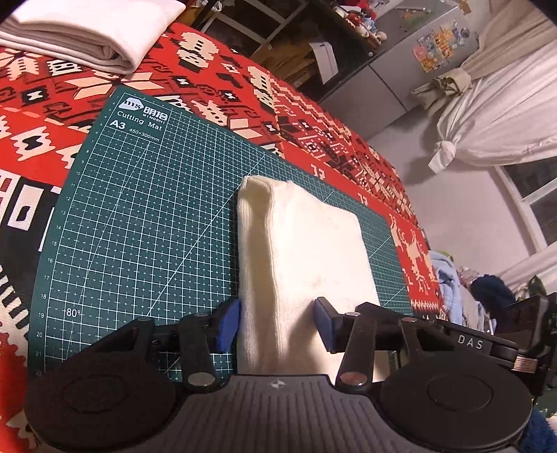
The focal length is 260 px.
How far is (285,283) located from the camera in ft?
0.500

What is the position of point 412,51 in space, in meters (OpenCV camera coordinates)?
(0.835, -1.192, 1.108)

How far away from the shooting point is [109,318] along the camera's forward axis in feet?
0.373

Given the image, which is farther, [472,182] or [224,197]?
[472,182]

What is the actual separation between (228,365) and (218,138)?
200mm

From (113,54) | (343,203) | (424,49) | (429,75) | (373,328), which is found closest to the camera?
(373,328)

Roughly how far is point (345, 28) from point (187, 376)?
1.723 m

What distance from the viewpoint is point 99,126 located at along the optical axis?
5.78 inches

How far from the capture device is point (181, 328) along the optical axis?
0.285ft

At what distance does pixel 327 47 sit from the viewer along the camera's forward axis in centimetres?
121.0

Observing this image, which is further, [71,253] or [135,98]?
[135,98]

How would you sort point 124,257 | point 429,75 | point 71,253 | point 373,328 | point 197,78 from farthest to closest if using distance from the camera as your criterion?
point 429,75, point 197,78, point 124,257, point 71,253, point 373,328

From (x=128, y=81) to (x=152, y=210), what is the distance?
0.150 m

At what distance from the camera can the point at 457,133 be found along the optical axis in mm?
1173

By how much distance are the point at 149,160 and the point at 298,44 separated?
1.671 metres

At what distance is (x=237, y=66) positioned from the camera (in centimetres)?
34.4

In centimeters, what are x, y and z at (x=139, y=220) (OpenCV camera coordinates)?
(-8.9, -1.5, 14.9)

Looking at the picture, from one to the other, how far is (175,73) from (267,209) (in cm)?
21.6

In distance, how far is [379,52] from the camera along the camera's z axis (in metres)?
1.180

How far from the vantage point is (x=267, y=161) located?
27.2 cm

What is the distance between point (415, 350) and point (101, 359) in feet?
0.312

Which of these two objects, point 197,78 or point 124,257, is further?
point 197,78

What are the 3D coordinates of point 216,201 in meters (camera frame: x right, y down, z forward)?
(-0.049, -0.034, 0.200)
